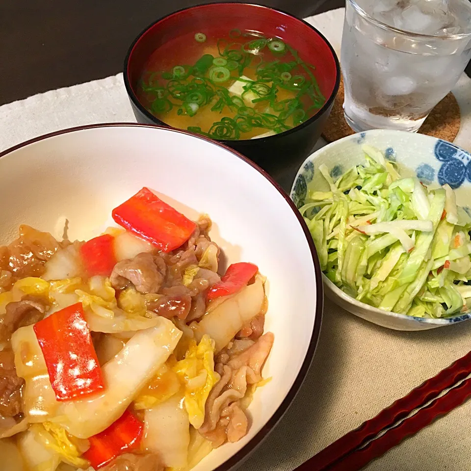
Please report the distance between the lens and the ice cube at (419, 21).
~46.0 centimeters.
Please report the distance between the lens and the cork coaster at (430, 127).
~49.3 centimeters.
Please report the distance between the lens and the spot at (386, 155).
~43.8 centimeters.
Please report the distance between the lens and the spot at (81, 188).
~40.3 centimeters.
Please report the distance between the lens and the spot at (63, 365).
~32.5 centimeters.
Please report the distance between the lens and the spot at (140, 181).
~40.6 centimeters.
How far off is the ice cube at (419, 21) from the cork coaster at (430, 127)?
~7.3 centimeters.
